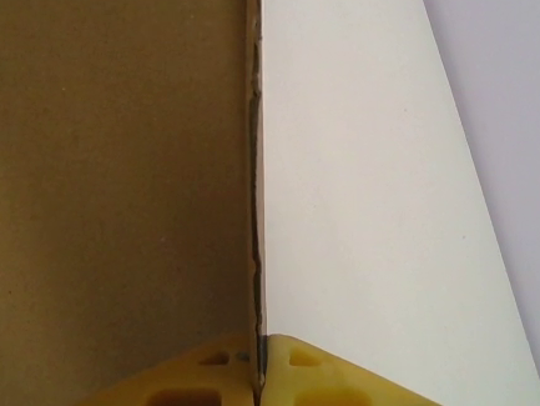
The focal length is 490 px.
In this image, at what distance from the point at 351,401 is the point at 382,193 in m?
0.311

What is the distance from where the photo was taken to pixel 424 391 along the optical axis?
0.377 m

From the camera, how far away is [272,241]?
279 mm

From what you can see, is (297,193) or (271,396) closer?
(271,396)

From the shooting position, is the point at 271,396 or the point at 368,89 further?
the point at 368,89

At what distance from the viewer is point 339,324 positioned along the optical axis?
31.4 centimetres

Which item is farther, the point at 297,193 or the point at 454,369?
the point at 454,369

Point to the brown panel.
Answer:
(59, 131)

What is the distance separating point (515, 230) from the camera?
51.5 centimetres

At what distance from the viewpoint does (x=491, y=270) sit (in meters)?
0.505

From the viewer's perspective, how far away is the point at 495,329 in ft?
1.608

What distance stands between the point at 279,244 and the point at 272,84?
9.8 centimetres

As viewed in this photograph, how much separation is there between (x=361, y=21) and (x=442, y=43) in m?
0.151

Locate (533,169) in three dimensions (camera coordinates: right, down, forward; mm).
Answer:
(259, -33, 480)

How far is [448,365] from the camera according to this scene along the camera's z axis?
410 mm

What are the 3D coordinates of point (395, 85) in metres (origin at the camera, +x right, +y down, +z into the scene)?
(0.108, -0.101, 0.415)

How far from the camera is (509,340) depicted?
0.509m

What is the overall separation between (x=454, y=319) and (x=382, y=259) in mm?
121
